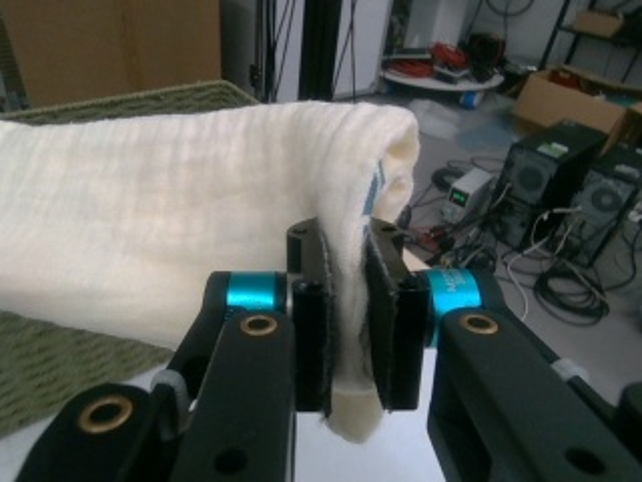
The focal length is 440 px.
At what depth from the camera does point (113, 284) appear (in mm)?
145

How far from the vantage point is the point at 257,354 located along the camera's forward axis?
0.200 feet

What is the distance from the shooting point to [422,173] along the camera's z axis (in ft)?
6.718

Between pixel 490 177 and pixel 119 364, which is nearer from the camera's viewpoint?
pixel 119 364

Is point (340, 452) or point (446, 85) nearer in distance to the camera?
point (340, 452)

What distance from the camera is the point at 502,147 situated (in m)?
2.342

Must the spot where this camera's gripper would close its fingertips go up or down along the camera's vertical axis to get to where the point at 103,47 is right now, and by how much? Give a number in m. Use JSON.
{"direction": "up", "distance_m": 0.666}

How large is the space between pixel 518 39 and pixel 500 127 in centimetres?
81.7

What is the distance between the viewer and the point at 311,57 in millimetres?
1311

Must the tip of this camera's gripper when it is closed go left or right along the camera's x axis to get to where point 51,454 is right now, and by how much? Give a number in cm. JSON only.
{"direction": "left", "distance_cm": 3.2}

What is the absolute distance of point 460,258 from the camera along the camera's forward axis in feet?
4.973

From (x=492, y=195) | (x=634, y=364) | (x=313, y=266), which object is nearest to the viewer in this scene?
(x=313, y=266)

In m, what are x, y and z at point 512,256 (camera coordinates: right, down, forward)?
(0.681, 0.054, 1.595)

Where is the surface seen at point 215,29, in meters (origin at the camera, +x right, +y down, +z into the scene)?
(-0.408, -0.817, 1.652)

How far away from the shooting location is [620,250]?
5.599 ft

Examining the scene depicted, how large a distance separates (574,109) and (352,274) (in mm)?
2565

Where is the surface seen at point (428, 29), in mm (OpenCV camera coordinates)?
(667, -1326, 2757)

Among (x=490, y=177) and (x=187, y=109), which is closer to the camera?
(x=187, y=109)

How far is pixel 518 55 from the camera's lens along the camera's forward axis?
9.732ft

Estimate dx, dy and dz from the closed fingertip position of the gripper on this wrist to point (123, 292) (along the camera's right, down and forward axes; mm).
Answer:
(-70, 11, 32)

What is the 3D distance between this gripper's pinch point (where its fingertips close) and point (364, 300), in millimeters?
23

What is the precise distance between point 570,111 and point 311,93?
5.096 ft

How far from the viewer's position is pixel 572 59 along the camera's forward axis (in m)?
2.825

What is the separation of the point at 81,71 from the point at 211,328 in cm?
171.3

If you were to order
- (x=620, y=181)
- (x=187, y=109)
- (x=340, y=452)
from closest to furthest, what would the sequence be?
(x=340, y=452) → (x=187, y=109) → (x=620, y=181)

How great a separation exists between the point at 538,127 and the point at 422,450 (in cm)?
254.8

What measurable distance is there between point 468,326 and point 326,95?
1.419m
